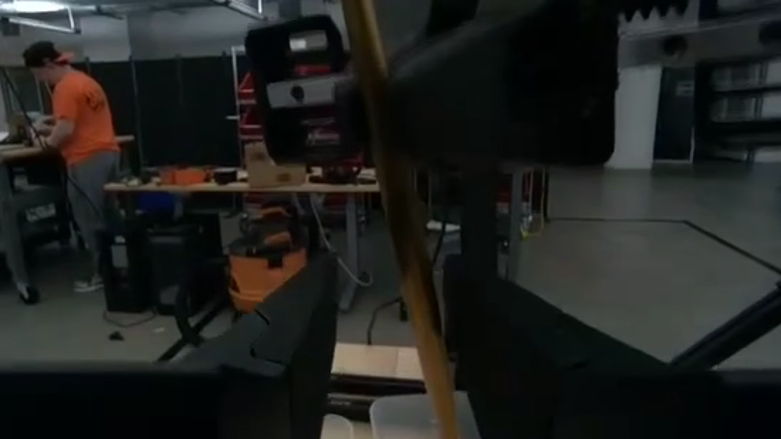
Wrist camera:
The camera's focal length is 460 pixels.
Input: gripper to the slim golden handle located at (x=389, y=181) move?? left right up down fwd back
A) left 0.2 inches, then up 1.1 inches, then back 0.6 inches
B) left 0.2 inches, then down 1.1 inches, then back 0.6 inches
Output: A)
